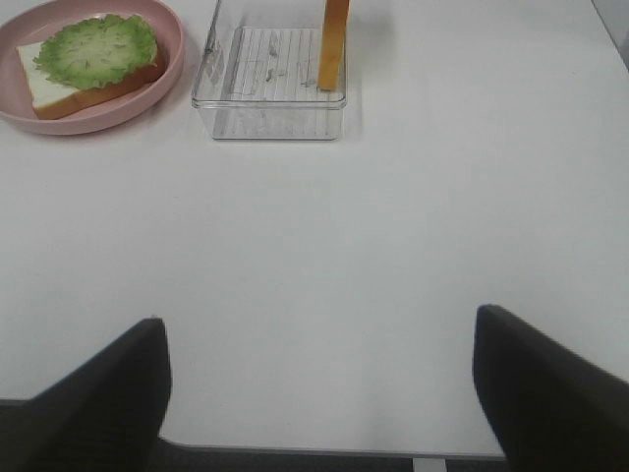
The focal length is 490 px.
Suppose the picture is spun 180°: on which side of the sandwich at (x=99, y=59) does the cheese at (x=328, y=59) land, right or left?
left

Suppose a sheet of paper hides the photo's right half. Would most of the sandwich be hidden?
no

